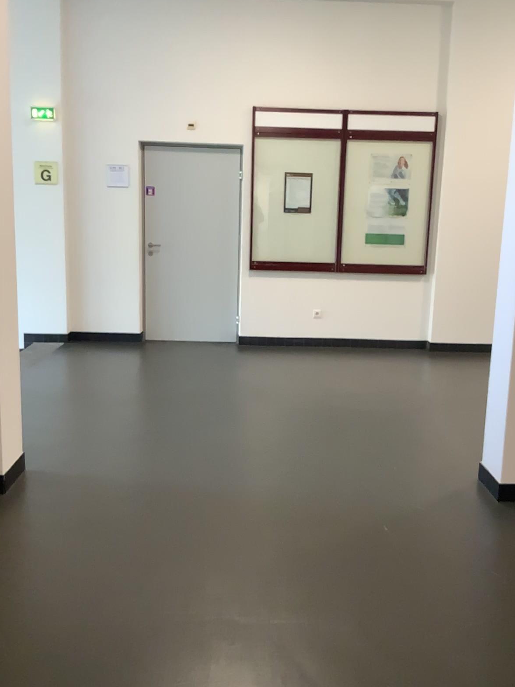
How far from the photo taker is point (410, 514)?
11.1 ft

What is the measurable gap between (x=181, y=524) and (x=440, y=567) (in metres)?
1.15

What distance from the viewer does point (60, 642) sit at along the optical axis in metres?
2.36

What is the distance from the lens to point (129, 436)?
4.35m

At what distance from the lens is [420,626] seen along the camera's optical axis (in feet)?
8.19

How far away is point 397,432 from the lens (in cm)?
456

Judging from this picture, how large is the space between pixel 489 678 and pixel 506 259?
1958mm

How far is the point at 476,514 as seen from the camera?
3408 mm

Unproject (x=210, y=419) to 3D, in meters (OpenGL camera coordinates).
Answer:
(-0.31, -0.51, -4.70)

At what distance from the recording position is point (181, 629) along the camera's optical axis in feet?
8.00

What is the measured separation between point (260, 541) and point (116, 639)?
87cm

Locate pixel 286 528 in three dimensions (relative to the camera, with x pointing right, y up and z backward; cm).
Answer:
(13, -84, -322)

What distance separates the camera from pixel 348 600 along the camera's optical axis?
2.65 metres

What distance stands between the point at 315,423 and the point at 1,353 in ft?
6.84

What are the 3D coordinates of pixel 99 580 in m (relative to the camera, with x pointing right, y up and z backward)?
(-0.61, -0.91, -2.74)

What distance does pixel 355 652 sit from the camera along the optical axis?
2.34 metres

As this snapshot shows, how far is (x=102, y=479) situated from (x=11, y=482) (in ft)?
1.48
